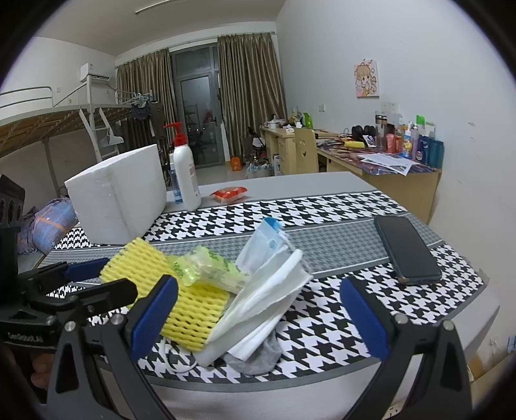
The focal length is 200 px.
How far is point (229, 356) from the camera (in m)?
0.14
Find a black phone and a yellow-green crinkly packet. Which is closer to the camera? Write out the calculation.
Black phone: at (406, 252), depth ≈ 22.2 cm
Yellow-green crinkly packet: at (209, 267), depth ≈ 15.9 cm
Comparison: 15.9 < 22.2
Closer to the camera: yellow-green crinkly packet
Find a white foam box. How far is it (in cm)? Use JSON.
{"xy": [119, 199], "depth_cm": 28.1}
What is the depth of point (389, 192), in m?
0.66
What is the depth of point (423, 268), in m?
0.19
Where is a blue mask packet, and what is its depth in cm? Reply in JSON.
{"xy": [263, 238], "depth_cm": 19.5}
